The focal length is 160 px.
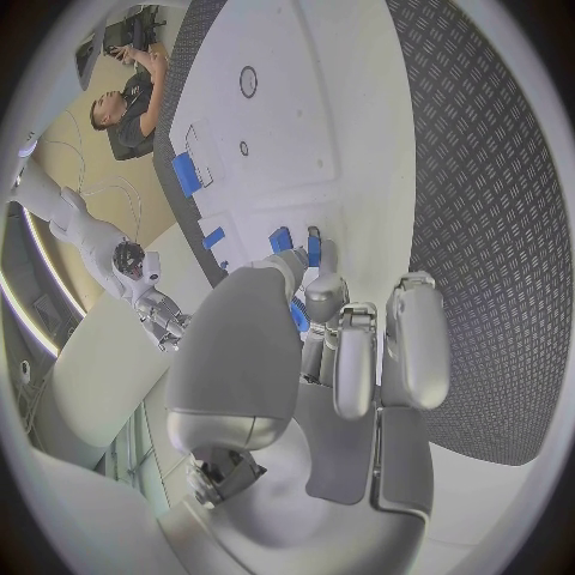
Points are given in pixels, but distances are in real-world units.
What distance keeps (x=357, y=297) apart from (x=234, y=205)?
17.4 centimetres

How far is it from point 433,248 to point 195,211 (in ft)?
1.329

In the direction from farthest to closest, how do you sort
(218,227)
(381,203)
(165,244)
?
1. (165,244)
2. (218,227)
3. (381,203)

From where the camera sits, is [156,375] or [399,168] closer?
[399,168]

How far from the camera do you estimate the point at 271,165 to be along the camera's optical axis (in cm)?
12.5

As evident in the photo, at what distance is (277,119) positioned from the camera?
0.097 meters

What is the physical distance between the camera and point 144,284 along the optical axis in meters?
0.254

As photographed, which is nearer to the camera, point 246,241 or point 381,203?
point 381,203

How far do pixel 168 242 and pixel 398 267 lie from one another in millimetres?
1645

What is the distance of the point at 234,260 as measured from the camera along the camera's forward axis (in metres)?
0.281

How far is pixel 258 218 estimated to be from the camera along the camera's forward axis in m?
0.177

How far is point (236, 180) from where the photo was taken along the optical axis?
0.167m

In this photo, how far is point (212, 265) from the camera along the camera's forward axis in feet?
1.396

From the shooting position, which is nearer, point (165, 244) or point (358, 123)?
point (358, 123)

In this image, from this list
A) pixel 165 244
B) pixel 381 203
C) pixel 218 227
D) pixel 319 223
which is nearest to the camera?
pixel 381 203

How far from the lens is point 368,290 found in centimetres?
13.3

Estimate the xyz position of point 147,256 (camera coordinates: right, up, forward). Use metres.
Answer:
(-0.285, 0.054, 0.252)

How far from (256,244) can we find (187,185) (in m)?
0.158

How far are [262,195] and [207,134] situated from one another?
10.3 cm

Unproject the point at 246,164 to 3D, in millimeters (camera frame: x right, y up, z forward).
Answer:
(-44, 102, 143)

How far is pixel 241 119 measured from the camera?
115 mm

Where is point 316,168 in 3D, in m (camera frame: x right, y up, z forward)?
(0.019, 0.069, 0.102)

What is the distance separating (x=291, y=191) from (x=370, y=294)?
0.099 meters
